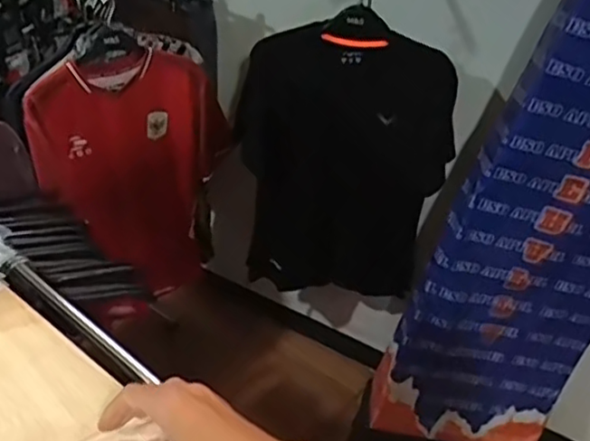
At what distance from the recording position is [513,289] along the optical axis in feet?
4.411

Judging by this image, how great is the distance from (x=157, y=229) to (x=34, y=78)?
450 millimetres

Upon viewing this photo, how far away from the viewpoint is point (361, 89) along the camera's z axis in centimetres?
134.4

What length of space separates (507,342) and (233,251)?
790mm

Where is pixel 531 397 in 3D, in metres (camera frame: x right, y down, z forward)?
(0.558, 0.417, 1.485)

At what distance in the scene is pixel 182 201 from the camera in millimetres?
1542

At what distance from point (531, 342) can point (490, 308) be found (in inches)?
5.83

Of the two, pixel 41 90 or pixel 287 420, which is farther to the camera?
pixel 287 420

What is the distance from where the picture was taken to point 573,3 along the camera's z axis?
105.5cm

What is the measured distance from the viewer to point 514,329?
1.385 m

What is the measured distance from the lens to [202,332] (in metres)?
1.908

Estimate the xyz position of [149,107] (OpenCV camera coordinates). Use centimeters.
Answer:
(-31.3, -24.5, 135.9)

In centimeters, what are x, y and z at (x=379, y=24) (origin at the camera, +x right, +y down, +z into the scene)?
(16.8, -39.0, 125.3)

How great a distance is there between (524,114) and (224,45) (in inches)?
33.76

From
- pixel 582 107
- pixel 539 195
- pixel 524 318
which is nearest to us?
pixel 582 107

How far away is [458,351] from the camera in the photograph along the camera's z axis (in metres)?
1.424

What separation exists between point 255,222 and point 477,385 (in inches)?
26.21

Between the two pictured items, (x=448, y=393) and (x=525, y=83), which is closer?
(x=525, y=83)

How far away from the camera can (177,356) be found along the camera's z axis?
1.923 metres

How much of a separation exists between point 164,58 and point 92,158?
0.849 ft

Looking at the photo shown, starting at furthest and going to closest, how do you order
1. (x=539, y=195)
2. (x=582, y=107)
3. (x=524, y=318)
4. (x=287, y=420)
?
1. (x=287, y=420)
2. (x=524, y=318)
3. (x=539, y=195)
4. (x=582, y=107)

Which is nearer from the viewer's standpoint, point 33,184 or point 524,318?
point 33,184

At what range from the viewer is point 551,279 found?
1338mm
